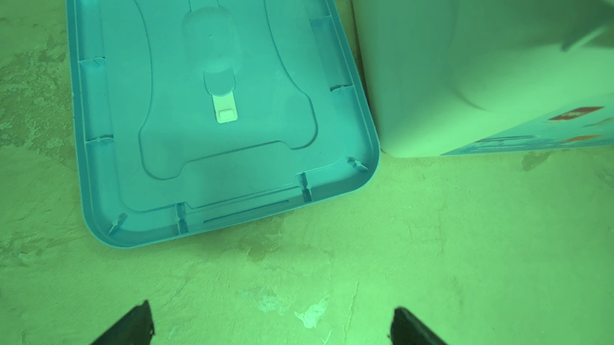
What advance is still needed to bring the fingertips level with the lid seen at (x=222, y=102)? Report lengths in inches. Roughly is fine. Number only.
7
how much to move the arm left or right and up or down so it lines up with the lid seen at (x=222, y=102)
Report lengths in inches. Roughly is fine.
2 to the left, 2 up
